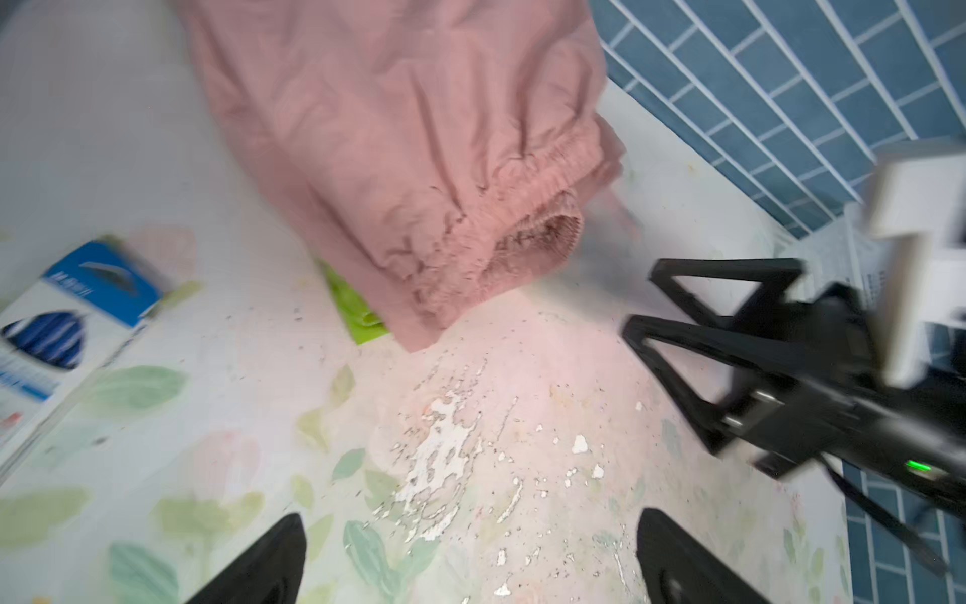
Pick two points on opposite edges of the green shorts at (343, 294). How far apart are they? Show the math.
Physical span ≈ 6.9 cm
Endpoints: (322, 262), (373, 339)
Span in pixels = sqrt((373 - 322)^2 + (339 - 262)^2) = 92 px
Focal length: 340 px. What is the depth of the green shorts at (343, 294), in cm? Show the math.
Depth = focal length * physical span / span in pixels = 340 * 6.9 / 92 = 25.5 cm
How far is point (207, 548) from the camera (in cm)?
20.9
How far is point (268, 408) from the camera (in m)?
0.234
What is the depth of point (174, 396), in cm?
21.2
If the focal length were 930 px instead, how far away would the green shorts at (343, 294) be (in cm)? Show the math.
Depth = focal length * physical span / span in pixels = 930 * 6.9 / 92 = 69.8 cm
